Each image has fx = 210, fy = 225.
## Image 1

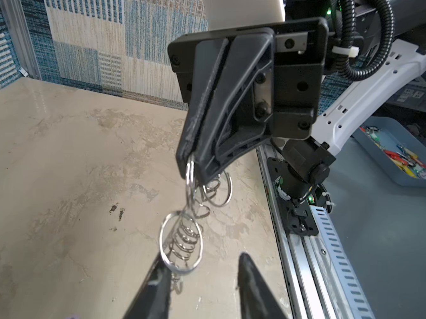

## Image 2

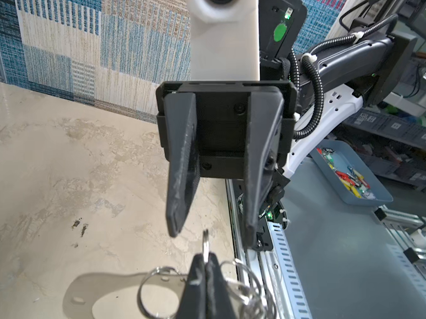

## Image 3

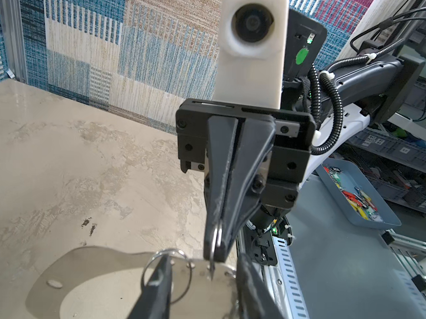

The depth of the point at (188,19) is fifty-three centimetres.
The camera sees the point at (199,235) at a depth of forty-seven centimetres.
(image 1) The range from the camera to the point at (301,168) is forty-two centimetres.
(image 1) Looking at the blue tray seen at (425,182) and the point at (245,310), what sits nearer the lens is the point at (245,310).
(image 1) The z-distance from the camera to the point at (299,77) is thirteen centimetres.
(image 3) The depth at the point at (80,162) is forty-eight centimetres.
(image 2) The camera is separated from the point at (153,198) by forty-seven centimetres.
